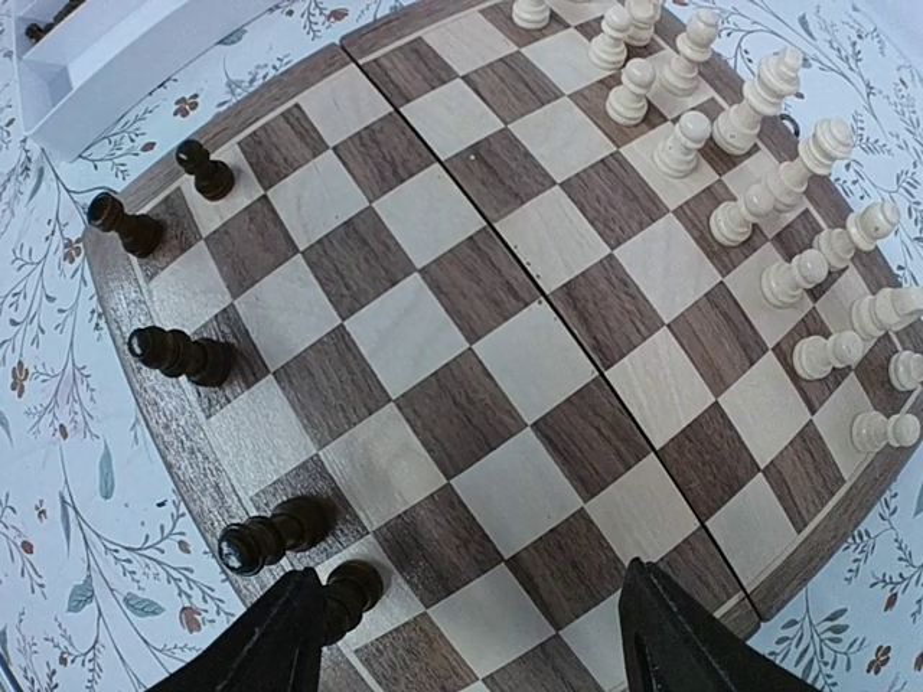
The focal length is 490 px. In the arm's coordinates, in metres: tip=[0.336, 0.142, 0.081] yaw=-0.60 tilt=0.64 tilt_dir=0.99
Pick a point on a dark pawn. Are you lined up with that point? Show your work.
Dark pawn: at (212, 173)
Going straight down, the gripper lands at: (471, 546)
Error right in the image: about -0.092 m
Error up in the image: about 0.126 m
Image right, in the arm's axes = (cos(yaw), sin(yaw)) = (cos(-0.60), sin(-0.60)) = (0.825, -0.565)
Image up, in the arm's axes = (-sin(yaw), cos(yaw)) = (0.565, 0.825)
Move = error right * image right + error up * image up = -0.092 * (0.825, -0.565) + 0.126 * (0.565, 0.825) = (-0.005, 0.156) m
New position = tip + move = (0.336, 0.142) + (-0.005, 0.156) = (0.331, 0.298) m
Distance to move = sqrt((-0.005)^2 + 0.156^2) = 0.156 m
Lined up (within 0.02 m)? 0.156 >= 0.02, so no
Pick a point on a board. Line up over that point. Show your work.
Board: at (508, 353)
Going straight down, the gripper lands at: (471, 546)
Error right in the image: about 0.013 m
Error up in the image: about 0.060 m
Image right, in the arm's axes = (cos(yaw), sin(yaw)) = (cos(-0.60), sin(-0.60)) = (0.825, -0.565)
Image up, in the arm's axes = (-sin(yaw), cos(yaw)) = (0.565, 0.825)
Move = error right * image right + error up * image up = 0.013 * (0.825, -0.565) + 0.060 * (0.565, 0.825) = (0.045, 0.042) m
New position = tip + move = (0.336, 0.142) + (0.045, 0.042) = (0.381, 0.184) m
Distance to move = sqrt(0.045^2 + 0.042^2) = 0.062 m
Lined up to begin with (within 0.02 m)? 0.062 >= 0.02, so no
